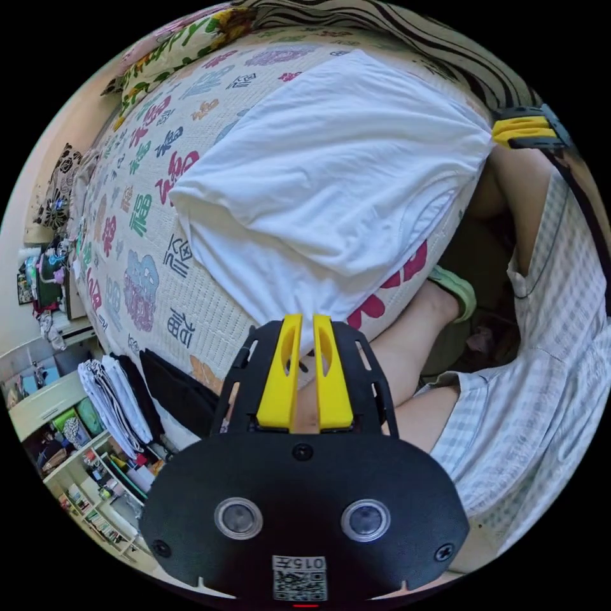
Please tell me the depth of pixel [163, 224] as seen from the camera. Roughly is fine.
I'd say 30 cm.
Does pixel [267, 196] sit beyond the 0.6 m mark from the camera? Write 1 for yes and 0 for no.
0
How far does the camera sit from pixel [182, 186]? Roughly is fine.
27 cm, roughly.
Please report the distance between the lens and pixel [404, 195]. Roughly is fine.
Its depth is about 22 cm.
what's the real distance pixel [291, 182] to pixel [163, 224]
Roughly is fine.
31 cm or so.
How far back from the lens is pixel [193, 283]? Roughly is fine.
Roughly 31 cm from the viewpoint.
